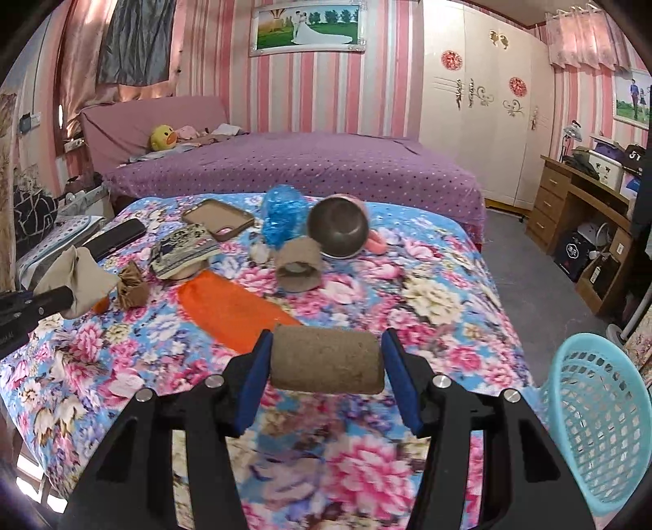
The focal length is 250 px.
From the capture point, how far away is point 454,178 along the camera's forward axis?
2.916 ft

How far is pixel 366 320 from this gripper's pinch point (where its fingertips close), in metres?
0.107

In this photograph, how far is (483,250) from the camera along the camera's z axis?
1.390 m

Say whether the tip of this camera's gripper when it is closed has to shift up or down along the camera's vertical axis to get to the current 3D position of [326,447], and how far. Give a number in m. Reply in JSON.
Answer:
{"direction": "down", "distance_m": 0.079}

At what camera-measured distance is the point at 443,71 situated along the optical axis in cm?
154.0

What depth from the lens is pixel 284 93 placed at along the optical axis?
234.7 cm

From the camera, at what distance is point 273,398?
0.159 meters

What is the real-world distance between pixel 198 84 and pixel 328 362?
10.310 ft

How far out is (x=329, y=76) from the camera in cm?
219.1

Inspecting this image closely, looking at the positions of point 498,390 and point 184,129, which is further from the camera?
point 184,129

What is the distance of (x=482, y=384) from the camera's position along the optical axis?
159 mm

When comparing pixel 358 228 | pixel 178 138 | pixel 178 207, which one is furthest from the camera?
pixel 178 138

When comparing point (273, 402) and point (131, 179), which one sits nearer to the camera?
point (273, 402)

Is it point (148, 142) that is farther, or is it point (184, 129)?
point (184, 129)

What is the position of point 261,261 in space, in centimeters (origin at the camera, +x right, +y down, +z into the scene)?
(-8.2, -0.8, 30.8)

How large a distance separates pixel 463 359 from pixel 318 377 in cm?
14.5

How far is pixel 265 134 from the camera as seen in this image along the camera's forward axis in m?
2.199

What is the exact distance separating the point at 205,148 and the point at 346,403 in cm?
184.0

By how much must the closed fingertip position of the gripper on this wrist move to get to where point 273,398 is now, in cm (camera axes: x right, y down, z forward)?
(-3.9, 5.6, 2.9)

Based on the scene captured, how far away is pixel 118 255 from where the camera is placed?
303 millimetres

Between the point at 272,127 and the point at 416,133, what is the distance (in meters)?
1.646

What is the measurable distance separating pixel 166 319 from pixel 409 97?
298.6 cm

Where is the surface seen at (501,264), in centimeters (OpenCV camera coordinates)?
(106.5, -2.1, 126.1)

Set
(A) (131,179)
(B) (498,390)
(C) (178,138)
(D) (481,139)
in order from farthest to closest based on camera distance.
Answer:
(D) (481,139) → (C) (178,138) → (A) (131,179) → (B) (498,390)

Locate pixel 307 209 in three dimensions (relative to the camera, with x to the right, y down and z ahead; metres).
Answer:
(-0.025, -0.076, 0.322)

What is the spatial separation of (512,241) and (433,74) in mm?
1584

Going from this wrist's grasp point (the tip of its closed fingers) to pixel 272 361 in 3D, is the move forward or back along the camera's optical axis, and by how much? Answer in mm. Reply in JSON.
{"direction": "back", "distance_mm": 21}
